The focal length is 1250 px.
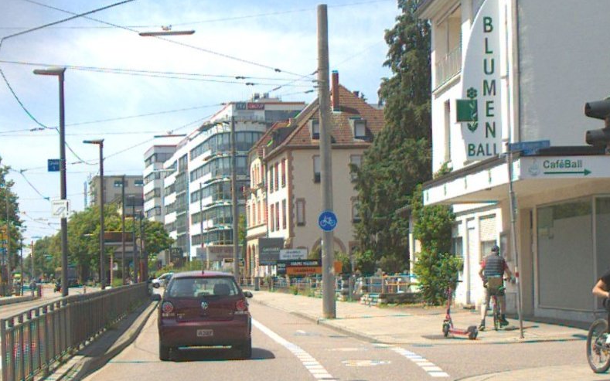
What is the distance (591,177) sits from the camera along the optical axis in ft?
85.1

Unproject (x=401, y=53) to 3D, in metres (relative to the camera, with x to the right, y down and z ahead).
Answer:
(5.07, -6.88, 66.99)

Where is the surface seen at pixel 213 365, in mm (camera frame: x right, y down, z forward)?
(-1503, 2739, 20355)

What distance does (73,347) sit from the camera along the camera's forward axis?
67.0 ft

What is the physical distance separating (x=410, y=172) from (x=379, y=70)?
5779 millimetres

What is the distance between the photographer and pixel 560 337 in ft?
83.2

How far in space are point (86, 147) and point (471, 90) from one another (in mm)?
10709

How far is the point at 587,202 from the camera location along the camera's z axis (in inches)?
1343

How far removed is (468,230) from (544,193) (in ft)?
28.4

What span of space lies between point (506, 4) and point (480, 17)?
767mm

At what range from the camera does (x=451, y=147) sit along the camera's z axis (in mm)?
42357

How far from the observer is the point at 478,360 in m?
20.1

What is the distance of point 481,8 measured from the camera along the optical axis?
35.0m

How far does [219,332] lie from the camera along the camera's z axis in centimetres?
2046

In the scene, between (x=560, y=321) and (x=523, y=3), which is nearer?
(x=560, y=321)

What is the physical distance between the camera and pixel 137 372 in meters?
19.2

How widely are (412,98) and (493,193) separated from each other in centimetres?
3449

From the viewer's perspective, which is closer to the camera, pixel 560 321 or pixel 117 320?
pixel 560 321

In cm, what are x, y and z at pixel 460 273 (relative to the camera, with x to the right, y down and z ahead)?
(503, 257, 4085)

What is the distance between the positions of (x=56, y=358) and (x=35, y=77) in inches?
210
